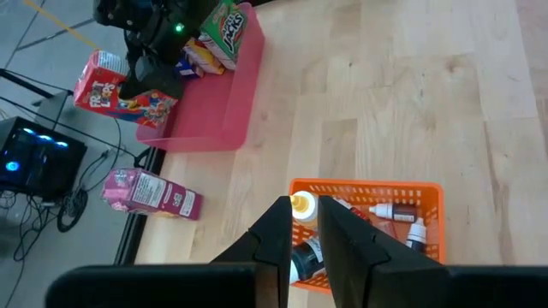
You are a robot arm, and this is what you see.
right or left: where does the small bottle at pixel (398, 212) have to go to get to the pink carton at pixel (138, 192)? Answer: left
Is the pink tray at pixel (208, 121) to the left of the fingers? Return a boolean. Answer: true
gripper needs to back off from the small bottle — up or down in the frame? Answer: up
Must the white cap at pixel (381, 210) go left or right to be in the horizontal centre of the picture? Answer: left
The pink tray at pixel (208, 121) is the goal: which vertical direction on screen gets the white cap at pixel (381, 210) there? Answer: up
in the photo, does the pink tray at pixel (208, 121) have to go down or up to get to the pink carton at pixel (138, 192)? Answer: down
